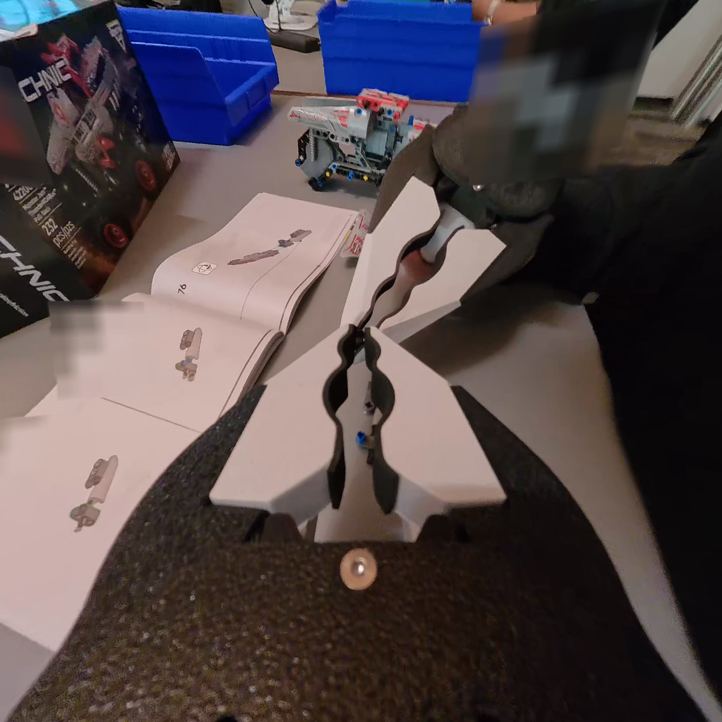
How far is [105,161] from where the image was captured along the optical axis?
27.2 centimetres

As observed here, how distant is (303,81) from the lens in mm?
626

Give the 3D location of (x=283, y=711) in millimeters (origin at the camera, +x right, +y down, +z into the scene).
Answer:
(-10, 43, 37)

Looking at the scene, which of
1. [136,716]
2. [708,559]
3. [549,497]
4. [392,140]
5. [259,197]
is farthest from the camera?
[259,197]

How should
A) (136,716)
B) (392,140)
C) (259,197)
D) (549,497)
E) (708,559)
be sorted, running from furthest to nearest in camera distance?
1. (259,197)
2. (392,140)
3. (708,559)
4. (549,497)
5. (136,716)

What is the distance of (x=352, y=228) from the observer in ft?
1.076

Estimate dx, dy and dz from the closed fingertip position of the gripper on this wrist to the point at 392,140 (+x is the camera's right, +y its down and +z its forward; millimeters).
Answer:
(35, -229, 182)

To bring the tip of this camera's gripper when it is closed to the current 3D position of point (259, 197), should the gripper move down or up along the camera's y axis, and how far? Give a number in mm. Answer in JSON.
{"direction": "up", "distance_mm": 179}

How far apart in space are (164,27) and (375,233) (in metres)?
0.650

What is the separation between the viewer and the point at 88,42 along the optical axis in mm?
257

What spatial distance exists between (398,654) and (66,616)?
18.9 cm

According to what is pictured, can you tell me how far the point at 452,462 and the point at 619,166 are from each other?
29.8 cm

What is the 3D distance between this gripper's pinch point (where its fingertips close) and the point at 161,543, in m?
0.114

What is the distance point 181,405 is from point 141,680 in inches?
7.14

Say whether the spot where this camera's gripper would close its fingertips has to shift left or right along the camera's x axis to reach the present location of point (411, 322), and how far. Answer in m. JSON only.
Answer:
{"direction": "right", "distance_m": 0.026}

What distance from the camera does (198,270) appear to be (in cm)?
25.8

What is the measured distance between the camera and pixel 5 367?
21.8 cm

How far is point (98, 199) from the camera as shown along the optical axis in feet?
0.866

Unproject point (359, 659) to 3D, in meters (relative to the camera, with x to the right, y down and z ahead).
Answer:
(0.000, 0.040, 0.041)

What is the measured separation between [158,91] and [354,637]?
0.579 metres

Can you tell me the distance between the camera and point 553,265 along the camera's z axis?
26.5 cm

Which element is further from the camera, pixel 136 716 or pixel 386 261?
pixel 386 261

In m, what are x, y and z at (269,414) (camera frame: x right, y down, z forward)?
(-0.026, 0.015, 0.086)

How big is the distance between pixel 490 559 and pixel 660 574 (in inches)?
7.30

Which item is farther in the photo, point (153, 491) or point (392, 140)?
point (392, 140)

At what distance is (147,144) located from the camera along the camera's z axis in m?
0.335

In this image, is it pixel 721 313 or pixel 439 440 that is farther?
pixel 721 313
